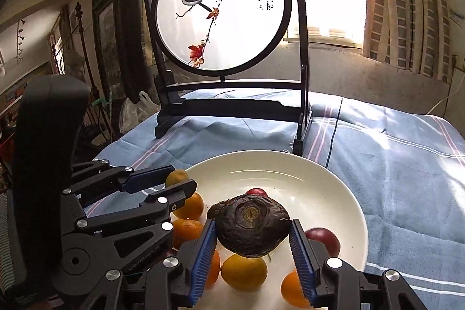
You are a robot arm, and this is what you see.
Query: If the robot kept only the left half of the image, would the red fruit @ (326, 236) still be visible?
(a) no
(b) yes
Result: a
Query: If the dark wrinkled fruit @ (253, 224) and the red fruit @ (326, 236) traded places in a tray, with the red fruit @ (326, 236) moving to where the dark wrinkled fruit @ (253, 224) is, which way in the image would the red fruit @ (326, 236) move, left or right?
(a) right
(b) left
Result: b
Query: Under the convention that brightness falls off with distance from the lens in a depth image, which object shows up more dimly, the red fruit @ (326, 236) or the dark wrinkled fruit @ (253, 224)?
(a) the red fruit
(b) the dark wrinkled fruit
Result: a
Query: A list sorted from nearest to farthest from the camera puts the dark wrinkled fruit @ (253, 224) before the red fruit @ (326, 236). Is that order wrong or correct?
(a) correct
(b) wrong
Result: a
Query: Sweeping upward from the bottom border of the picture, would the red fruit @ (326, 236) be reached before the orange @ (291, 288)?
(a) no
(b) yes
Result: a
